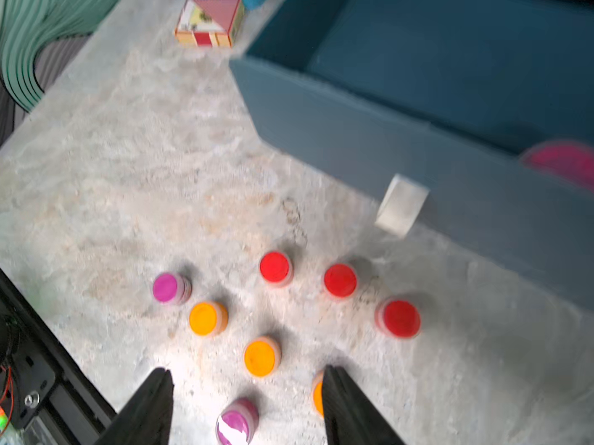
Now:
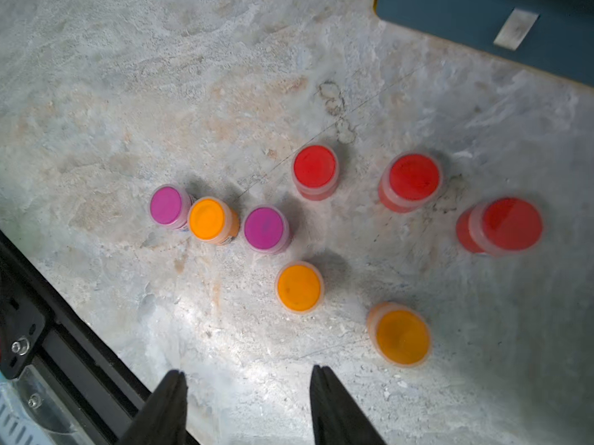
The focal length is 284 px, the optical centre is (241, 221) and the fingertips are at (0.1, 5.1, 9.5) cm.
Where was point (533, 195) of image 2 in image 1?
[424, 294]
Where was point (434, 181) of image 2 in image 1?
[353, 285]
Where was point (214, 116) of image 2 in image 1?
[205, 215]
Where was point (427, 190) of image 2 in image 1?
[351, 288]
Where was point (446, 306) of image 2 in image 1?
[368, 374]
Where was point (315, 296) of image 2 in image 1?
[271, 365]
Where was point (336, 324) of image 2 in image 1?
[290, 386]
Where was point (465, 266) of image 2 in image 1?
[381, 344]
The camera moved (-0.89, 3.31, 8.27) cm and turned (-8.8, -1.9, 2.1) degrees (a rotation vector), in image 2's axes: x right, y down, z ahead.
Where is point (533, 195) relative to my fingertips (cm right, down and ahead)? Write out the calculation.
In image 1: (424, 294)
Lens distortion: small
With the camera's turn undone = (424, 294) rotated by (8.8, 1.9, -2.1) degrees = (434, 243)
Parallax in x = 434 - 533 = -99 px
Pixels from centre = 434 - 241 = 193 px
Depth = (focal length * move right - pixels from centre * move ahead) / parallax = (284 * (-0.89) - 193 * 8.27) / (-99) = (-252.76 - 1596.11) / (-99) = -1848.87 / (-99) = 18.7 cm
Right of the camera = (x - centre x) * depth / focal length = (533 - 241) * 18.7 / 284 = 19.2 cm
Down from the camera = (y - centre y) * depth / focal length = (195 - 221) * 18.7 / 284 = -1.7 cm
Offset = (right, down, depth) - fingertips = (19.2, -1.7, 18.7) - (0.1, 5.1, 9.5) = (19.1, -6.8, 9.2) cm
Would the fingertips close on that exact spot? no
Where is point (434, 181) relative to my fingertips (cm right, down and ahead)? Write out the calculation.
In image 1: (353, 285)
Lens distortion: small
With the camera's turn undone = (353, 285) rotated by (8.8, 1.9, -2.1) degrees = (363, 237)
Parallax in x = 363 - 434 = -71 px
Pixels from centre = 363 - 241 = 122 px
Depth = (focal length * move right - pixels from centre * move ahead) / parallax = (284 * (-0.89) - 122 * 8.27) / (-71) = (-252.76 - 1008.94) / (-71) = -1261.7 / (-71) = 17.8 cm
Right of the camera: about 12.2 cm
Down from the camera: about -2.3 cm
Offset = (right, down, depth) - fingertips = (12.2, -2.3, 17.8) - (0.1, 5.1, 9.5) = (12.1, -7.4, 8.3) cm
Would the fingertips close on that exact spot? no
